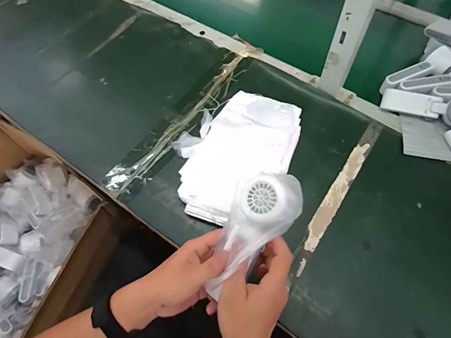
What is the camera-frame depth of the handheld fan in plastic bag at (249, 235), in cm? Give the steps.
Edges: (300, 182), (204, 288)
Physical span across the view ≈ 16.6 cm
Span in pixels = √((300 − 204)² + (288 − 182)²) = 143 px
Focal length ≈ 300 px
Distance = focal length × physical span ÷ span in pixels = 300 × 16.6 ÷ 143 = 34.8 cm
